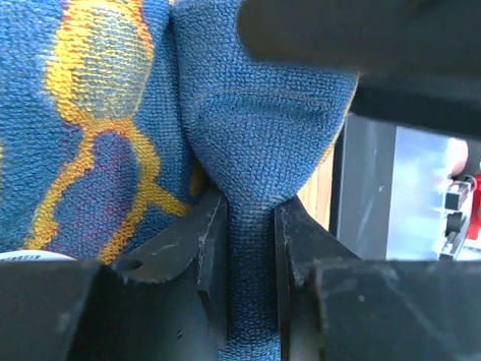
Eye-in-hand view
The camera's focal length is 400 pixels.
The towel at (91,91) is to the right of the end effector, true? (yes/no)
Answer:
no
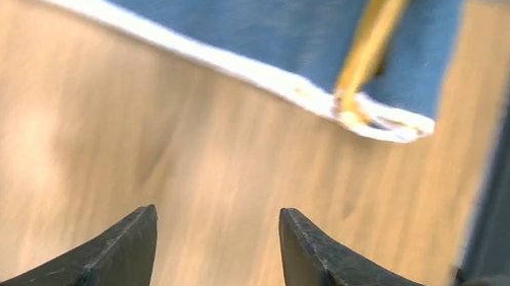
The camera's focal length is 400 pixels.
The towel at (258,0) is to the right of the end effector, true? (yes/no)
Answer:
yes
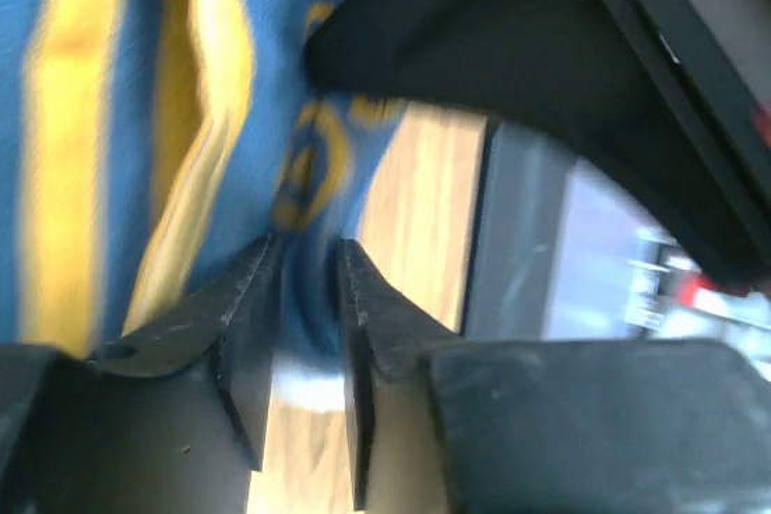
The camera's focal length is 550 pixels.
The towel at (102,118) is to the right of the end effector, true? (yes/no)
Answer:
no
